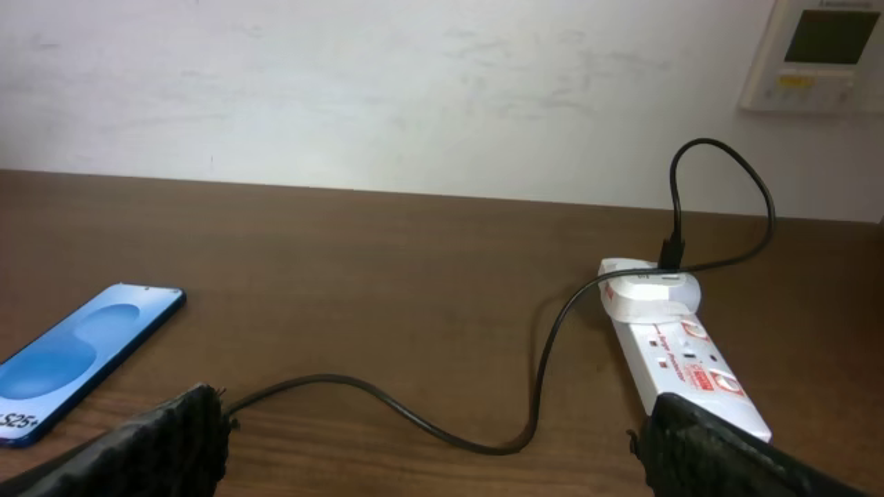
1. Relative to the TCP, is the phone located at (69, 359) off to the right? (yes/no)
no
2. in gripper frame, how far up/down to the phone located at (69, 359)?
down: 0.134 metres
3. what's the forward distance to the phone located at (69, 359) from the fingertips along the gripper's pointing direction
around 0.181 metres
